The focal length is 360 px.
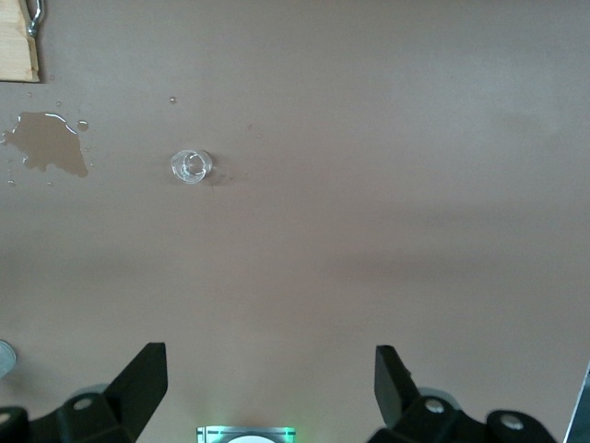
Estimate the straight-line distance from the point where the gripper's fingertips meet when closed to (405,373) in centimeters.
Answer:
6.3

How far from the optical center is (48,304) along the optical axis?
2.051ft

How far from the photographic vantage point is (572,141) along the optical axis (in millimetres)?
586

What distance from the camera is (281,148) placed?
57.0 cm

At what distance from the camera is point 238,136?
0.562m

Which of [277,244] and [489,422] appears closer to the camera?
[489,422]

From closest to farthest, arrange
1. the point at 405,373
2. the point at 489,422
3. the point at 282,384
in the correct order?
the point at 489,422 < the point at 405,373 < the point at 282,384

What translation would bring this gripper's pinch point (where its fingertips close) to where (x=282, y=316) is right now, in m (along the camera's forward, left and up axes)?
(0.484, 0.016, -0.109)

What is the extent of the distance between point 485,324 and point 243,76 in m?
0.615

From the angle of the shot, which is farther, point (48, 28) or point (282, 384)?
point (282, 384)

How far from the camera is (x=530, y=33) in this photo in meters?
0.540

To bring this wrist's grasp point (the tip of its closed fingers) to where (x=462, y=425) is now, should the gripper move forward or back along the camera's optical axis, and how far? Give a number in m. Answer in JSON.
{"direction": "back", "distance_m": 0.063}

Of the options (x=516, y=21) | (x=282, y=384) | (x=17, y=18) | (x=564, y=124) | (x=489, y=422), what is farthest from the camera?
(x=282, y=384)

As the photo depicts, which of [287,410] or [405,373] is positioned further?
[287,410]

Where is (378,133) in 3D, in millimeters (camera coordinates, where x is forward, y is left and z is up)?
(570, -130, 144)

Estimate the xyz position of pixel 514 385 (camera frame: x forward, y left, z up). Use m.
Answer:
(0.708, -0.436, -0.325)

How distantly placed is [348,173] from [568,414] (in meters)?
0.690

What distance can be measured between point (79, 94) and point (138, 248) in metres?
0.255

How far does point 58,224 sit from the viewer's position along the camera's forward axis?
1.931ft

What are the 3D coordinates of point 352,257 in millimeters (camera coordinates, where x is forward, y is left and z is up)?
(623, -96, -61)

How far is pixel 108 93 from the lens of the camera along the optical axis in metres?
0.539

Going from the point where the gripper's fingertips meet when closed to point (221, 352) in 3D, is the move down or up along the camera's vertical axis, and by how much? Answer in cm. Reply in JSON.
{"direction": "down", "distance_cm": 18.0}

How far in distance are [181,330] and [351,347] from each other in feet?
1.041

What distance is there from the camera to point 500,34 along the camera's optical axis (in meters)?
0.539

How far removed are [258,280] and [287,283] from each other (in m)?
0.051

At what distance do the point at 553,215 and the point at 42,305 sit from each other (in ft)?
2.993

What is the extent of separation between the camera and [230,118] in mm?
555
